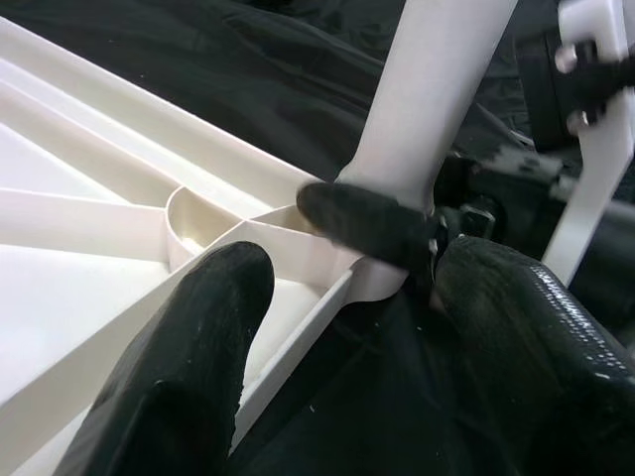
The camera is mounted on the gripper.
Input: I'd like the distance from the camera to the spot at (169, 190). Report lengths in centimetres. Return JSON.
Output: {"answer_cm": 19.1}
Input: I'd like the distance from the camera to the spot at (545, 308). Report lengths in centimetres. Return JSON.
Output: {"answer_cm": 6.4}
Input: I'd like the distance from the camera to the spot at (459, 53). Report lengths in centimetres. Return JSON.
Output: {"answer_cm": 12.8}
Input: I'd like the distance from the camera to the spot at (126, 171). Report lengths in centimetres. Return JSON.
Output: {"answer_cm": 20.0}
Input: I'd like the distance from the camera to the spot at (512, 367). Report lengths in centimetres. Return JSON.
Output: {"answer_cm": 6.9}
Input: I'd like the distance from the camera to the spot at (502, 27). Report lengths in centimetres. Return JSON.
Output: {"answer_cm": 12.5}
